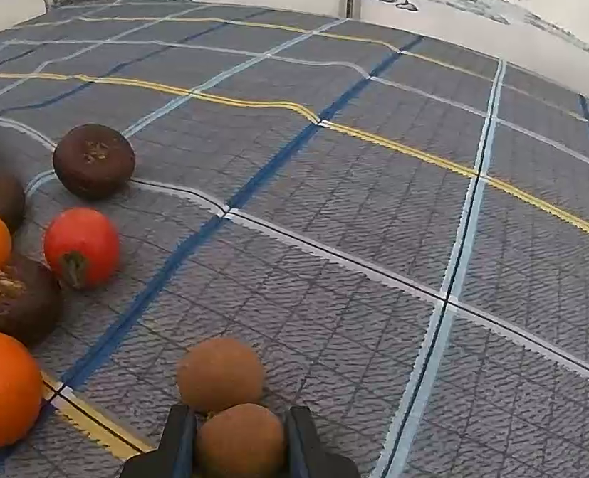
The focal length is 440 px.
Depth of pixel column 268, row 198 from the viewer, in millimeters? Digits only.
210
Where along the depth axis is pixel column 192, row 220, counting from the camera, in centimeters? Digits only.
19.4
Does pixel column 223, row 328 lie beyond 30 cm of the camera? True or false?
False
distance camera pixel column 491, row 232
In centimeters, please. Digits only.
20.6
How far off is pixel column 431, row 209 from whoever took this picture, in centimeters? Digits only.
21.4
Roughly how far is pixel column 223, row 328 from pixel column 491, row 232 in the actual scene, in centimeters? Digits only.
14.1
